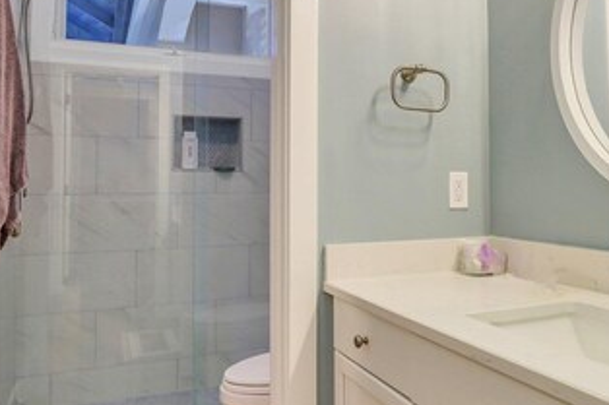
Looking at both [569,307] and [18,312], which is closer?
[569,307]

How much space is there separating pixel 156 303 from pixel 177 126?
0.80m

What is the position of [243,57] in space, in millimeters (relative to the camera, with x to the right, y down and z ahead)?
(-272, -698, 2775)

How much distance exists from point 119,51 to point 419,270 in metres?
1.76

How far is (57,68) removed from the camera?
8.39ft

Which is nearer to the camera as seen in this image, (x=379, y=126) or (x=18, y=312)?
(x=379, y=126)

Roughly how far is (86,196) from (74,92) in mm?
445

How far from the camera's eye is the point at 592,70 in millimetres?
1333

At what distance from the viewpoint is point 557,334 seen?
1163 mm

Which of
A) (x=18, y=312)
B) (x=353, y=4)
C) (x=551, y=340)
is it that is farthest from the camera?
(x=18, y=312)

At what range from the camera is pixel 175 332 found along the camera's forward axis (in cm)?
269

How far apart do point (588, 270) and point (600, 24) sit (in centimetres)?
62

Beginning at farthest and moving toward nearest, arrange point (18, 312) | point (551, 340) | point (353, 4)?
point (18, 312) > point (353, 4) > point (551, 340)

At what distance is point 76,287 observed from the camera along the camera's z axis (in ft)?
8.47

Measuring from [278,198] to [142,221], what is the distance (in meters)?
1.29

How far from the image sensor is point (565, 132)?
4.59 feet

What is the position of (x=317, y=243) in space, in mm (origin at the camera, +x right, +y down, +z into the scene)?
(43, 111, 1546)

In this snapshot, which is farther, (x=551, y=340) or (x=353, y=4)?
(x=353, y=4)

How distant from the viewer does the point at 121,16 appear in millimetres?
2705

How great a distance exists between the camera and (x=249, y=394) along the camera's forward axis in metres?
1.93

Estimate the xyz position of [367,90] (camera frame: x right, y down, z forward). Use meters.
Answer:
(0.19, -0.32, 1.59)

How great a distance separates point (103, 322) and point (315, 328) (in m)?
1.39

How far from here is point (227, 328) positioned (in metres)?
2.74
